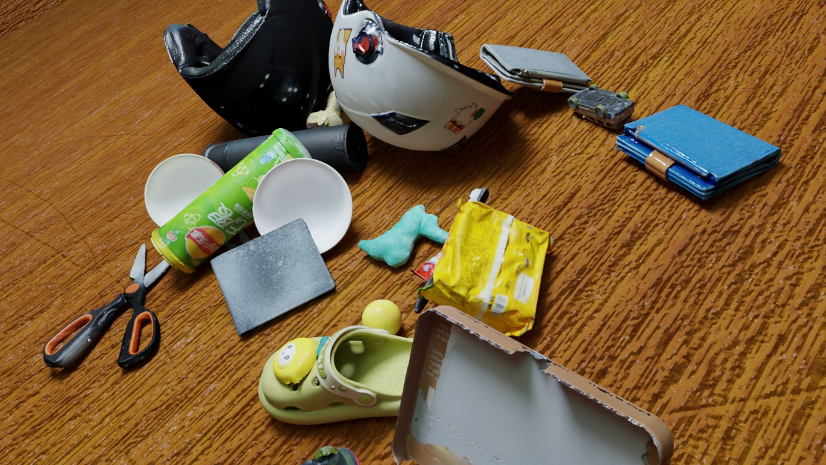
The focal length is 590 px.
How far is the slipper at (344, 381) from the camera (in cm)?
54.5
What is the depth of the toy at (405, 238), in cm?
68.1
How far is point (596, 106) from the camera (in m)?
0.728
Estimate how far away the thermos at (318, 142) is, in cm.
86.0
